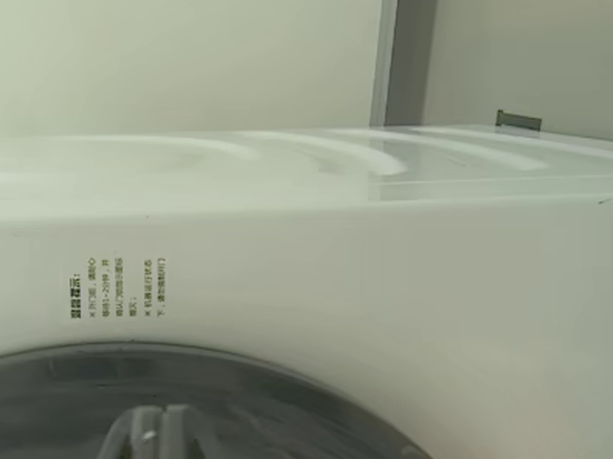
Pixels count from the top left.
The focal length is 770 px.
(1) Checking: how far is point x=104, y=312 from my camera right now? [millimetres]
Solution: About 369 millimetres.
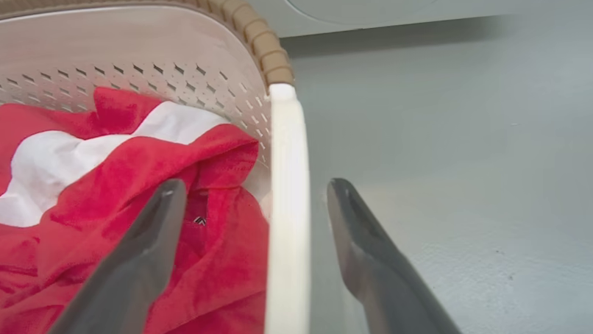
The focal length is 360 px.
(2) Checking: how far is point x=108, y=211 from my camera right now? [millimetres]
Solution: About 164 millimetres.
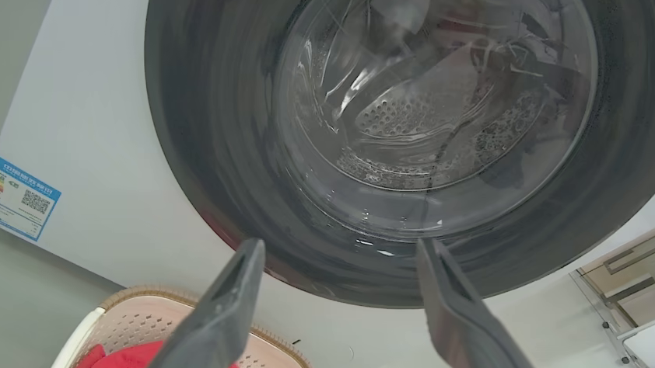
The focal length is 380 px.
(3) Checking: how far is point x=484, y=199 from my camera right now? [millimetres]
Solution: About 434 millimetres.
